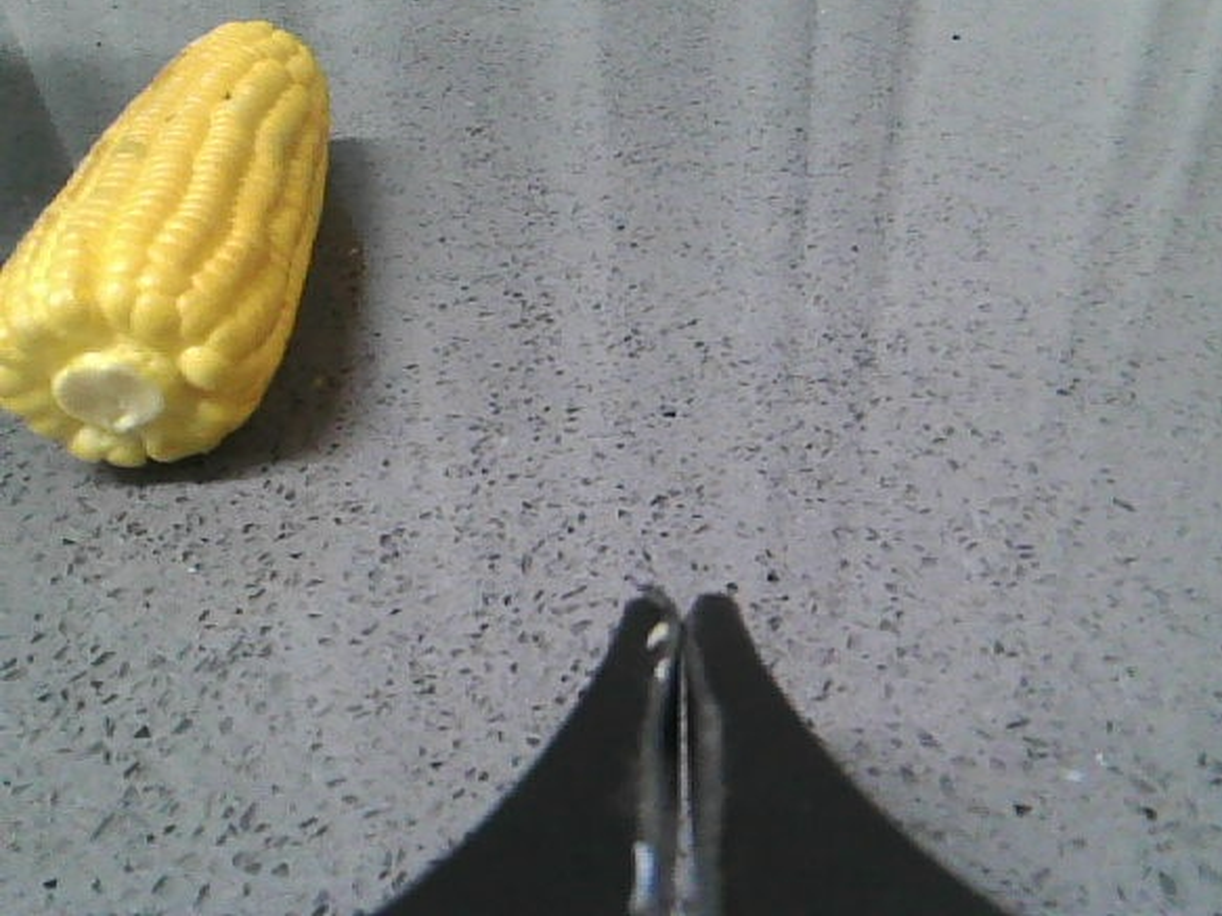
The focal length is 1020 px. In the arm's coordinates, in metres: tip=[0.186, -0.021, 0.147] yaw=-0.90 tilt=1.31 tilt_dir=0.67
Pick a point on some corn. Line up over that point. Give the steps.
Corn: pixel (151, 288)
Spot straight below the gripper: (695, 859)
Gap right in the image ≈ -0.090 m
Gap up in the image ≈ 0.081 m
Image right, in the arm's axes = (cos(yaw), sin(yaw)) = (cos(-0.90), sin(-0.90)) = (0.622, -0.783)
Image up, in the arm's axes = (-sin(yaw), cos(yaw)) = (0.783, 0.622)
Move = gap right * image right + gap up * image up = -0.090 * (0.622, -0.783) + 0.081 * (0.783, 0.622) = (0.007, 0.121) m
Goal = tip + move = (0.186, -0.021) + (0.007, 0.121) = (0.193, 0.100) m
Length of the move = sqrt(0.007^2 + 0.121^2) = 0.121 m
Lined up before moving (within 0.02 m)? 0.121 >= 0.02, so no
